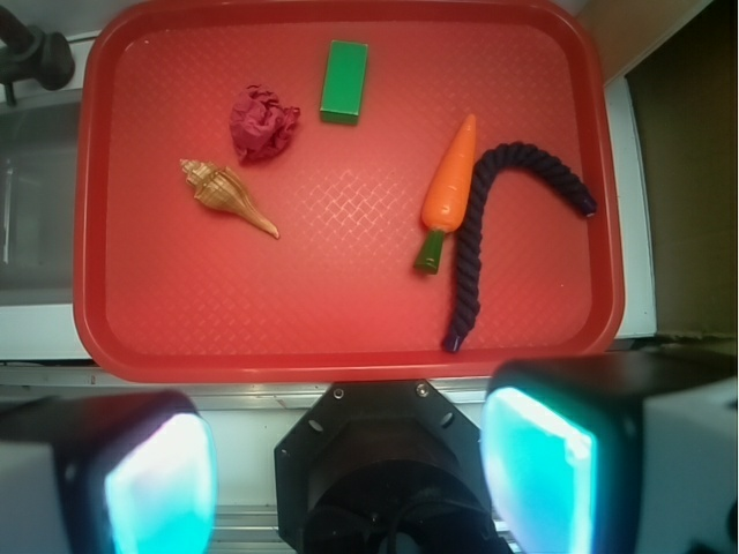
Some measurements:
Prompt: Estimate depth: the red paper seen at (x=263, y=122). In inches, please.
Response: 10.3

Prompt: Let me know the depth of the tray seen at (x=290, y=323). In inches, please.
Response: 11.0

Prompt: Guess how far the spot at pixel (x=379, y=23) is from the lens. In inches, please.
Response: 11.7

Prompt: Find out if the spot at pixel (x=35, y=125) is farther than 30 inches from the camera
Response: No.

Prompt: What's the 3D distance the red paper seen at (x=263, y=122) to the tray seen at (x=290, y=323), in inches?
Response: 5.6

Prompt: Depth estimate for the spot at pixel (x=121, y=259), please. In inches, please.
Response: 10.9

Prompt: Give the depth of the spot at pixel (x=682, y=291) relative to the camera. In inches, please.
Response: 10.7

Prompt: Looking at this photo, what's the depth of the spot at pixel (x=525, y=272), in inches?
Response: 11.2

